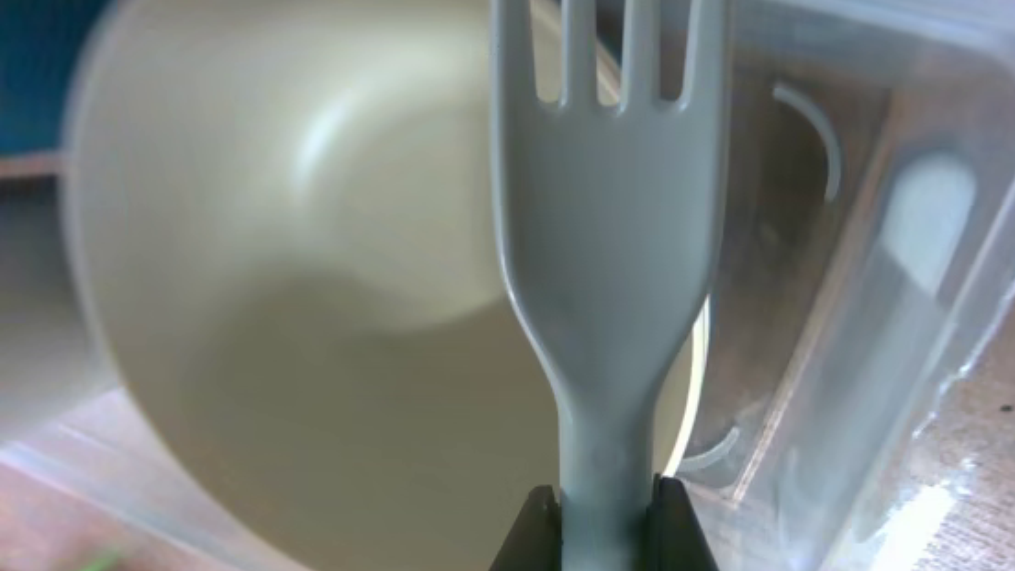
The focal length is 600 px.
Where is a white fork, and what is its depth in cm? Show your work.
Pixel: (610, 171)
Edge pixels: (513, 300), (703, 300)
Size in pixels = 703 - 513 = 190 px
Real size ≈ 2.8 cm
Distance = focal length · real size / size in pixels = 600 · 2.8 / 190 = 8.8 cm
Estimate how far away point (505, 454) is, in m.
0.193
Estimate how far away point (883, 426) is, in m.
0.208
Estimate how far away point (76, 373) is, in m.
0.214
